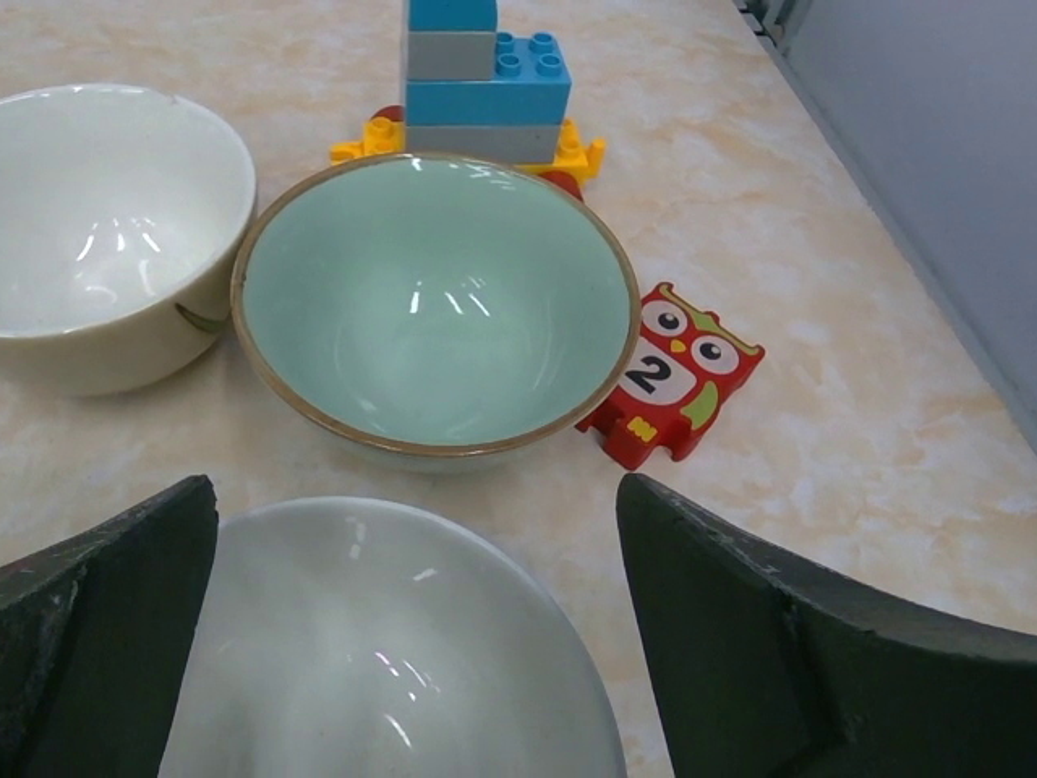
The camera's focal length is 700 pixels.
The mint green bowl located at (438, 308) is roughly 11.8 cm across.
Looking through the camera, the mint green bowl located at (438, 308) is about 24.7 cm away.
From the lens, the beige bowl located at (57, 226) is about 26.0 cm away.
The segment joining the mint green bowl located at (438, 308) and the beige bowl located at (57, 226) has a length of 14.7 cm.
